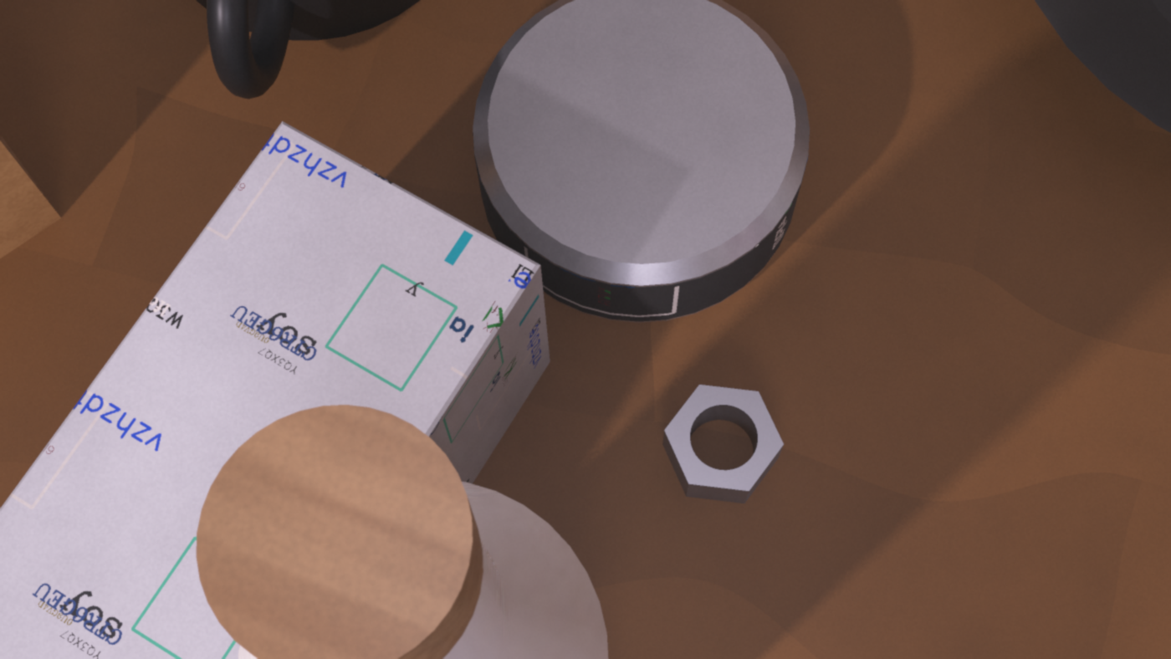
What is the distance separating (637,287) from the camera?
0.40 metres

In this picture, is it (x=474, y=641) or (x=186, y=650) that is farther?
(x=186, y=650)

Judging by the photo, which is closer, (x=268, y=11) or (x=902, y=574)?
(x=902, y=574)

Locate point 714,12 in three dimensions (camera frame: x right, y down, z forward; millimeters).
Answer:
(33, -81, 422)

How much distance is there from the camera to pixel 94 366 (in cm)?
42.9

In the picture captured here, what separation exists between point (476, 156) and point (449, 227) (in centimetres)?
5.2

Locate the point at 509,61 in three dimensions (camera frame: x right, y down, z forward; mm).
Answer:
(-19, -68, 418)

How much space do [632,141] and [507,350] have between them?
68mm

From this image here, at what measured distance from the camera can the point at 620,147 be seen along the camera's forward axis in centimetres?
40.9

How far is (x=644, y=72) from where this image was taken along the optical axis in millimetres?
416

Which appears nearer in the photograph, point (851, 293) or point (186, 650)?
point (186, 650)

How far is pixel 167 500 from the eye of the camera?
1.133 ft

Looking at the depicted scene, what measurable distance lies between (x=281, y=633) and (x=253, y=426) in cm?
18.0

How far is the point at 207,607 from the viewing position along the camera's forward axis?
338mm

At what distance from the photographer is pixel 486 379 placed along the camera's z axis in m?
0.37

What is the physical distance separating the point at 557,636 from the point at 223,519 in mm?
79

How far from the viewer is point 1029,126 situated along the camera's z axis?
449 mm
